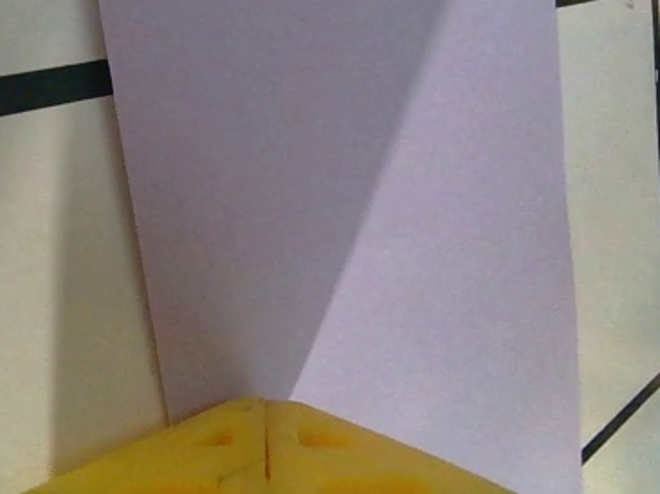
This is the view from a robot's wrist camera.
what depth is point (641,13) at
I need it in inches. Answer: 7 in
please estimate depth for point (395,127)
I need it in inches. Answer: 4 in
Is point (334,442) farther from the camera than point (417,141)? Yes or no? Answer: no
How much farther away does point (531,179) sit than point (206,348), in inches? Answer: 2 in
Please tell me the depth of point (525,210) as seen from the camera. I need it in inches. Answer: 6 in
